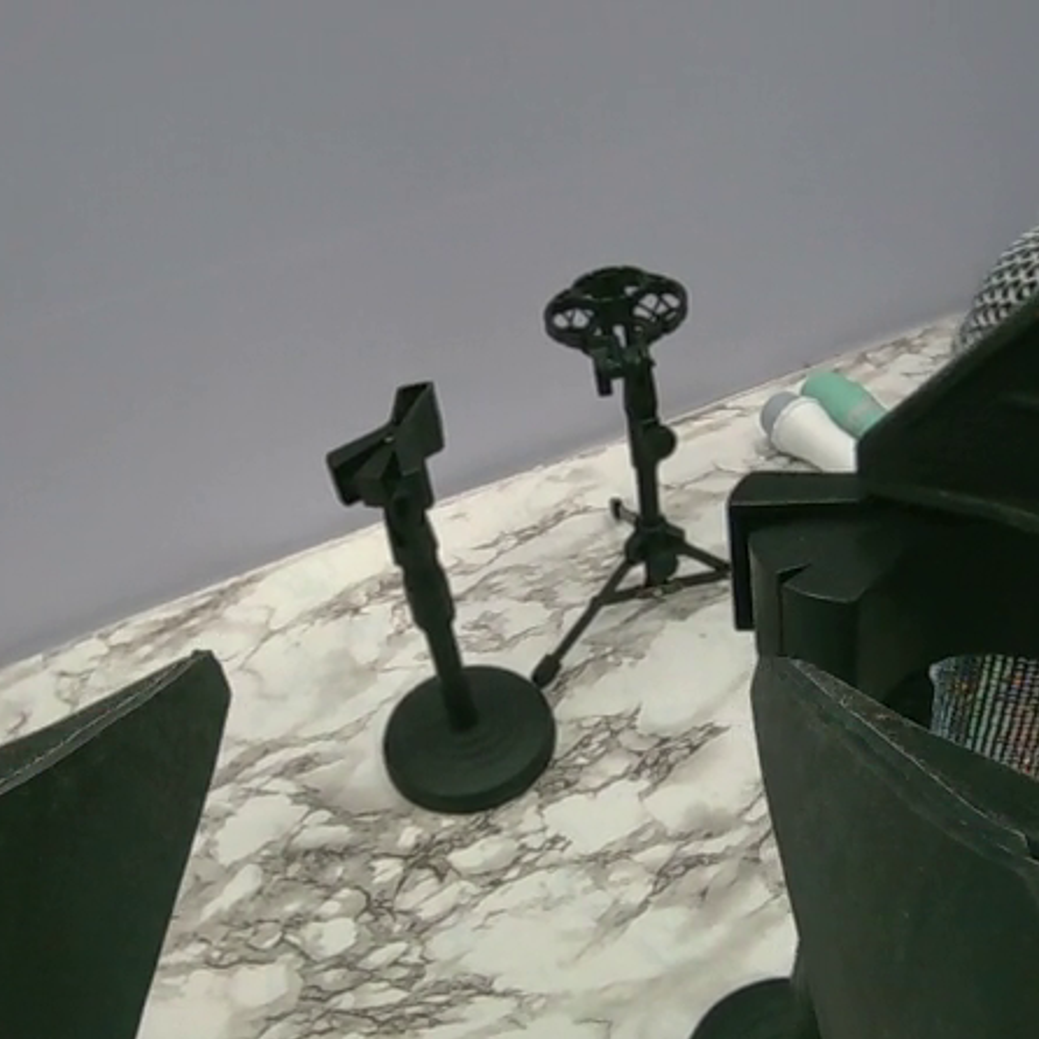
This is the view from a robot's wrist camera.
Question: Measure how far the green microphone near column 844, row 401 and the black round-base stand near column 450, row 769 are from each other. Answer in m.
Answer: 0.450 m

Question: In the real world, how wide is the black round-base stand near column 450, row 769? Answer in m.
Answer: 0.107 m

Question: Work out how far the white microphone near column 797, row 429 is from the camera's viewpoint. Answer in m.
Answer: 0.741 m

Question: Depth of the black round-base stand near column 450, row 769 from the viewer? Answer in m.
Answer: 0.546 m

